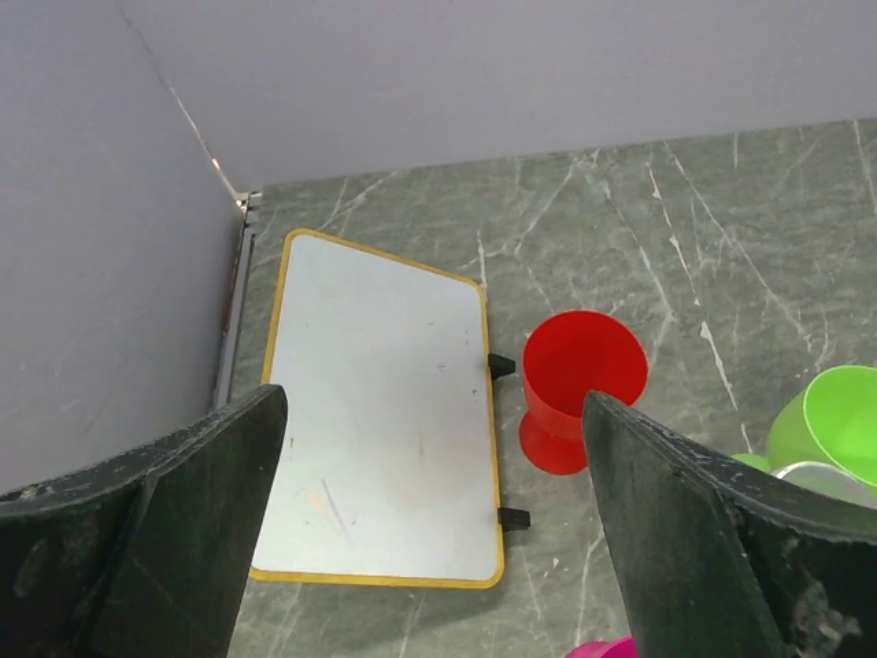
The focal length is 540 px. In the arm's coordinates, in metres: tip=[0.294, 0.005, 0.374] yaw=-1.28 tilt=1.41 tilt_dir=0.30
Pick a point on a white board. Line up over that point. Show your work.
White board: at (385, 499)
Going straight down, the gripper lands at: (476, 565)
Offset right in the picture ~ -0.068 m
Offset up in the picture ~ 0.042 m
Picture right, in the arm's axes = (cos(yaw), sin(yaw)) = (cos(-1.28), sin(-1.28)) = (0.287, -0.958)
Picture up, in the arm's axes = (-sin(yaw), cos(yaw)) = (0.958, 0.287)
Move = offset right * picture right + offset up * picture up = -0.068 * (0.287, -0.958) + 0.042 * (0.958, 0.287) = (0.021, 0.077) m
Target = tip + move = (0.294, 0.005) + (0.021, 0.077) = (0.315, 0.082) m
Length of the move = sqrt(0.021**2 + 0.077**2) = 0.080 m
Lined up before the move (within 0.02 m)? 0.080 >= 0.02, so no
